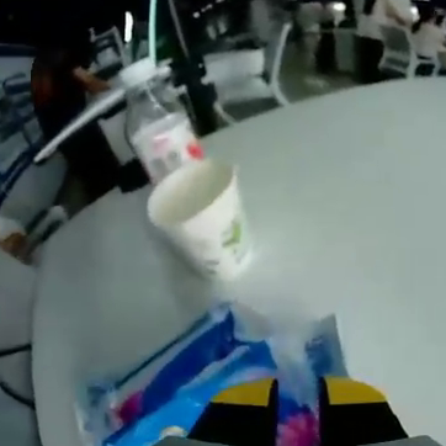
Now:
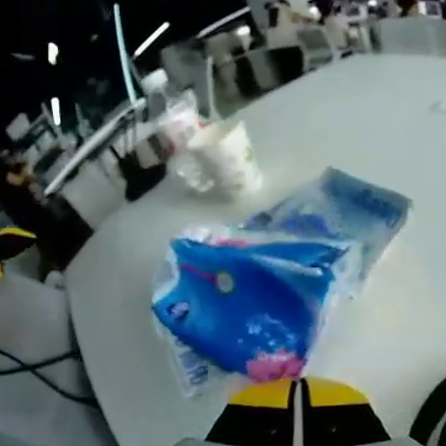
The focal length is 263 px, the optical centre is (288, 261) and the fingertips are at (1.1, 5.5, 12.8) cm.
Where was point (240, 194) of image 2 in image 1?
[215, 278]
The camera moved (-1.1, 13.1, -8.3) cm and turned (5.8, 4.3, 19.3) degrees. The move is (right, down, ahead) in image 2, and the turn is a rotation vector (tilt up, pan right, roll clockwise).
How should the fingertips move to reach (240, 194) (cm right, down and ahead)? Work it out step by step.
Same point in image 1: (215, 278)
Lens distortion: small
Corrected for the turn = (215, 278) rotated by (-5.8, -4.3, -19.3) degrees = (207, 333)
Parallax in y = 333 − 194 = 139 px
Pixels from centre = 333 − 261 = 72 px
Depth = (focal length × move down − pixels from centre × move ahead) / parallax = (263 × 13.1 − 72 × (-8.3)) / 139 = (3445.3 − (-597.6)) / 139 = 4042.9 / 139 = 29.1 cm
Right of the camera ≈ -5.5 cm
Down from the camera ≈ -7.7 cm
From the fingertips = (right, down, depth) − fingertips = (-5.5, -7.7, 29.1) − (1.1, 5.5, 12.8) = (-6.6, -13.2, 16.3) cm
Between the fingers? no
